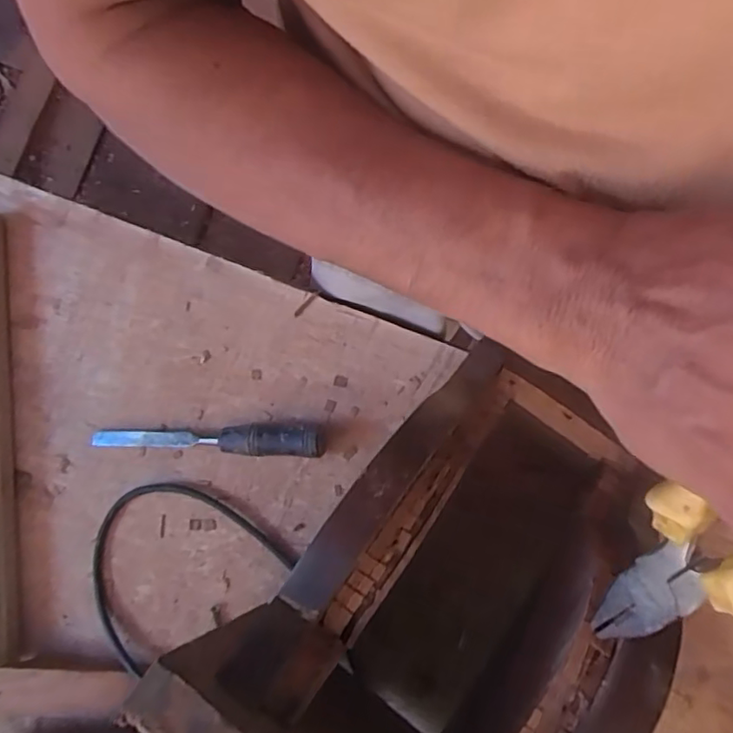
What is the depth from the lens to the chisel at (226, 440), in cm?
53.6
